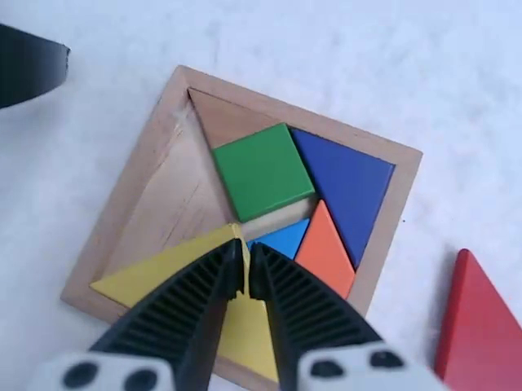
* **the green square seen at (x=262, y=169) depth (from camera):** 6.3 inches
* **the green square seen at (x=262, y=169) span across:** 1.4 inches
